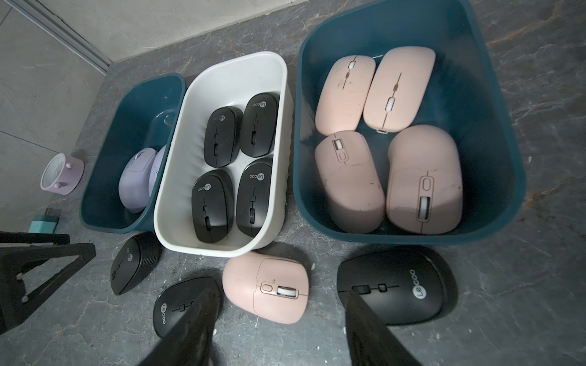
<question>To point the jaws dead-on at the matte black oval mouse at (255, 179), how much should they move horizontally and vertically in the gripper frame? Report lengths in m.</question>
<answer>Shift 0.03 meters left and 0.02 meters down.</answer>
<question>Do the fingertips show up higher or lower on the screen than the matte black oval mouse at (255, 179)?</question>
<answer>In the 2D image, the fingertips appear lower than the matte black oval mouse at (255, 179).</answer>
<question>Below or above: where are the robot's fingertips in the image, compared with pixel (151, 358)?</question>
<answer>In the image, the robot's fingertips are above pixel (151, 358).</answer>
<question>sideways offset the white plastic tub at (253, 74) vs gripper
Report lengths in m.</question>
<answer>Probably 0.04 meters left.</answer>
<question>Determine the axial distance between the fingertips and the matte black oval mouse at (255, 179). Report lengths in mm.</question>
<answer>It's 165 millimeters.</answer>
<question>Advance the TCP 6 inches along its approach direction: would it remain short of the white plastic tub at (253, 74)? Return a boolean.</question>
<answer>True</answer>
